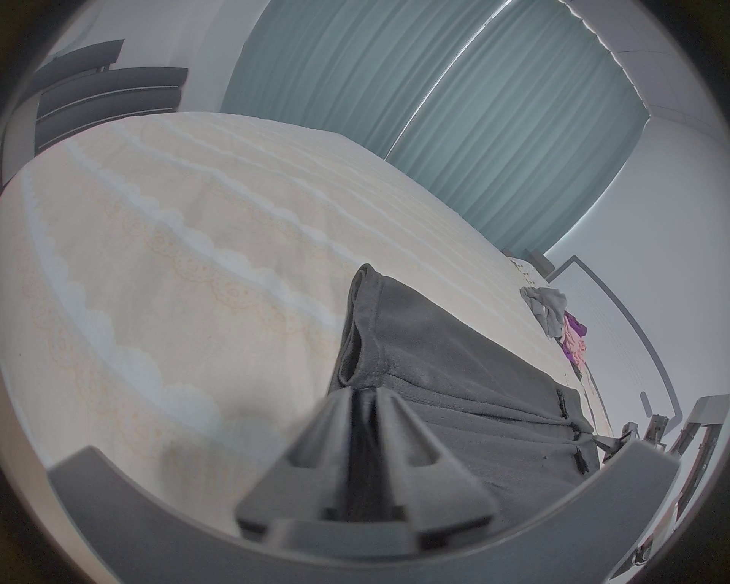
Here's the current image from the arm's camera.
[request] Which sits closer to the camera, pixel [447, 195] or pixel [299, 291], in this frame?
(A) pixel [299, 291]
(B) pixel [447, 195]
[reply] A
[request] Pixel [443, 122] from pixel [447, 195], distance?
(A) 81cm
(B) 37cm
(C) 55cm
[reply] C
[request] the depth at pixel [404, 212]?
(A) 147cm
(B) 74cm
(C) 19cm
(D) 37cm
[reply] D
